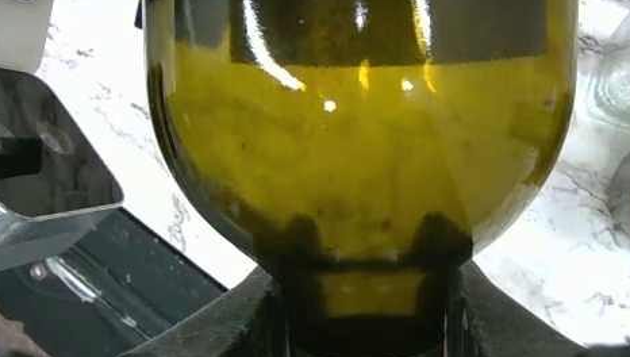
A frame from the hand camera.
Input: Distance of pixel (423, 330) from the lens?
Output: 109 mm.
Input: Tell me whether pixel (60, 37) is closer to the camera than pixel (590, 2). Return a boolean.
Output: False
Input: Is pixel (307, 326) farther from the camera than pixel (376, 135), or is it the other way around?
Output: Pixel (307, 326).
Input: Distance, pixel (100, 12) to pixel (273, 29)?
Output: 410 mm.
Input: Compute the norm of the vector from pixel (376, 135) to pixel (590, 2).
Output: 324 mm.
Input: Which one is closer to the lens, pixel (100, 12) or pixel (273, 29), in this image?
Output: Pixel (273, 29).
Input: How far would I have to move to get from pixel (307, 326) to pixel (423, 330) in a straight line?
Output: 22 mm.
